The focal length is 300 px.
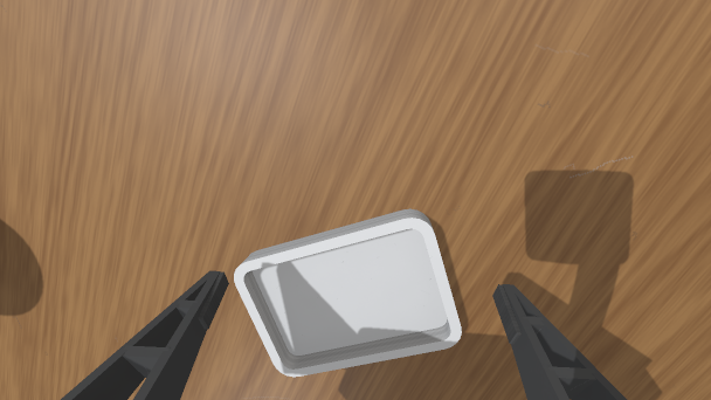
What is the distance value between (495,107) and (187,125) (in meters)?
0.136

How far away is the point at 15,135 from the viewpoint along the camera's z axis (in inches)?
5.90

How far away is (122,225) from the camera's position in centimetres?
15.8

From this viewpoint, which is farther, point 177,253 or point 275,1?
point 177,253

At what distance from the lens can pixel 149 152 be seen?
0.144 meters

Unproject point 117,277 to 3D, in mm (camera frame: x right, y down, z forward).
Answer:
(-132, 43, 167)

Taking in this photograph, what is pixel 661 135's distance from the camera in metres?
0.118

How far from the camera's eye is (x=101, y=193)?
154mm

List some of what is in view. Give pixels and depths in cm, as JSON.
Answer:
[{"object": "tray", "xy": [351, 295], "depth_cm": 15.1}]

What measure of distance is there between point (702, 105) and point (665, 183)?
31 mm

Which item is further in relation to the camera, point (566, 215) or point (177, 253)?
point (177, 253)

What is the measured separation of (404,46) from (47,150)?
0.587 ft

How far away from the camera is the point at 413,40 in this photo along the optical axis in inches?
4.66

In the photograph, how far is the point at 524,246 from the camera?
13.7 cm

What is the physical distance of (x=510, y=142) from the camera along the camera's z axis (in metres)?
0.125

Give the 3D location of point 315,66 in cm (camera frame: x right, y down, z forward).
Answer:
(-1.7, -5.6, 12.5)
